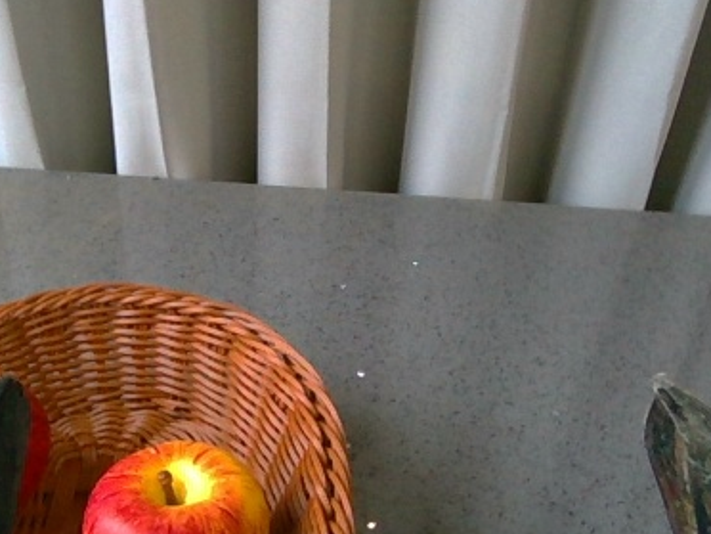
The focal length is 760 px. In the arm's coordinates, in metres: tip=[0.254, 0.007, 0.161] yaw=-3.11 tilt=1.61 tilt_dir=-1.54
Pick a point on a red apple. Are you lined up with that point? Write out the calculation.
Red apple: pixel (178, 515)
Going straight down, the gripper lands: below the image
Offset right in the image ~ -0.034 m
Offset up in the image ~ 0.121 m
Image right, in the arm's axes = (cos(yaw), sin(yaw)) = (cos(-3.11), sin(-3.11)) = (-1.000, -0.032)
Image up, in the arm's axes = (-sin(yaw), cos(yaw)) = (0.032, -1.000)
Move = offset right * image right + offset up * image up = -0.034 * (-1.000, -0.032) + 0.121 * (0.032, -1.000) = (0.038, -0.120) m
New position = tip + move = (0.254, 0.007) + (0.038, -0.120) = (0.292, -0.113) m
Distance to move = sqrt(0.038**2 + (-0.120)**2) = 0.126 m
Lined up (within 0.02 m)? 0.126 >= 0.02, so no
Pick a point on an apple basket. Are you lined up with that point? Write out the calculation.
Apple basket: pixel (132, 366)
Going straight down, the gripper lands: below the image
Offset right in the image ~ -0.075 m
Offset up in the image ~ 0.268 m
Image right, in the arm's axes = (cos(yaw), sin(yaw)) = (cos(-3.11), sin(-3.11)) = (-1.000, -0.032)
Image up, in the arm's axes = (-sin(yaw), cos(yaw)) = (0.032, -1.000)
Move = offset right * image right + offset up * image up = -0.075 * (-1.000, -0.032) + 0.268 * (0.032, -1.000) = (0.084, -0.266) m
New position = tip + move = (0.254, 0.007) + (0.084, -0.266) = (0.338, -0.259) m
Distance to move = sqrt(0.084**2 + (-0.266)**2) = 0.279 m
Lined up (within 0.02 m)? 0.279 >= 0.02, so no
